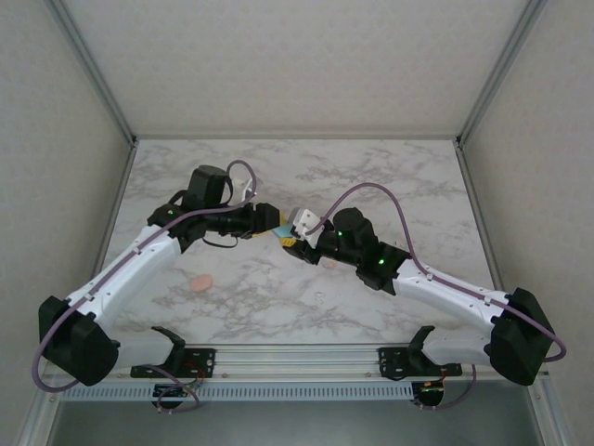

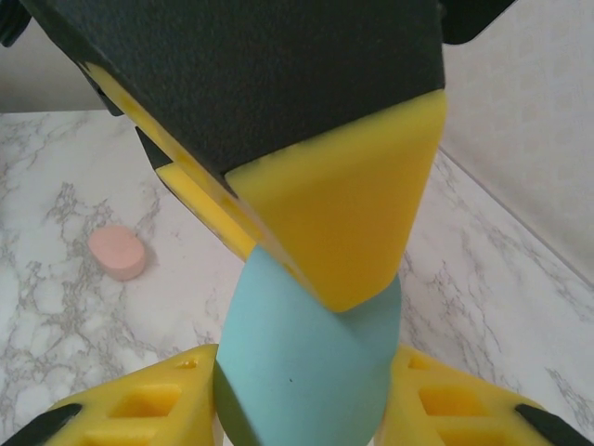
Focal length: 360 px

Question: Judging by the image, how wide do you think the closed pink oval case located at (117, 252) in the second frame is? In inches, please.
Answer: ~1.7 inches

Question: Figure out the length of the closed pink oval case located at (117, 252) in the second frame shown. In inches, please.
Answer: ~2.4 inches

